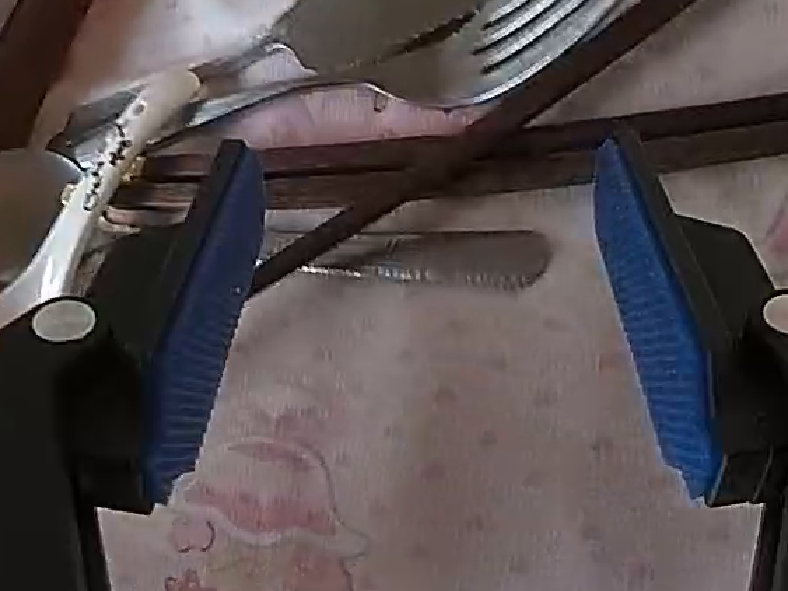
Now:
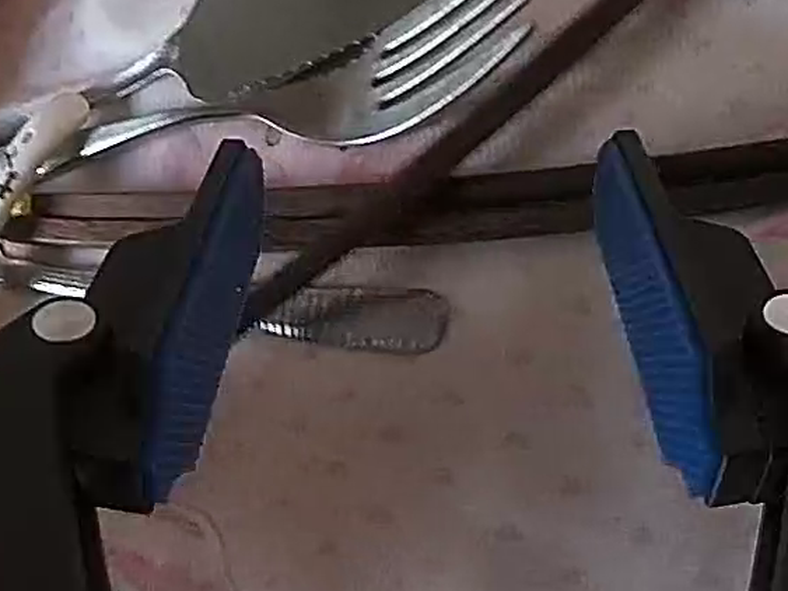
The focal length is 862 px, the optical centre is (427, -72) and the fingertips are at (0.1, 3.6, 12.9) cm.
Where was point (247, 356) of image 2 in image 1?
[356, 299]
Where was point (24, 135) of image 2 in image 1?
[135, 108]
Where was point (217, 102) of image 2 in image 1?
[327, 73]
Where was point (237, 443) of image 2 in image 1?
[348, 380]
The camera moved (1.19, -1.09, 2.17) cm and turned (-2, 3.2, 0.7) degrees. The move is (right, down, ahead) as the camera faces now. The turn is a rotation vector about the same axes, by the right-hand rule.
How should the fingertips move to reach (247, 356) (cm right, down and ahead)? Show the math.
Same point in image 1: (356, 299)
Lens distortion: too large to triangulate
Estimated depth ≈ 15.5 cm
Right of the camera ≈ -3.6 cm
Down from the camera ≈ 8.6 cm
From the fingertips = (right, down, depth) − fingertips = (-3.6, 8.6, 15.5) − (0.1, 3.6, 12.9) = (-3.7, 5.0, 2.6) cm
Is that point where the fingertips would close? no
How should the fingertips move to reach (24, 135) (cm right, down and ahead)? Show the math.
Same point in image 1: (135, 108)
Lens distortion: too large to triangulate
Estimated depth ≈ 20.6 cm
Right of the camera ≈ -10.7 cm
Down from the camera ≈ 5.5 cm
From the fingertips = (right, down, depth) − fingertips = (-10.7, 5.5, 20.6) − (0.1, 3.6, 12.9) = (-10.8, 1.9, 7.7) cm
Is that point where the fingertips would close? no
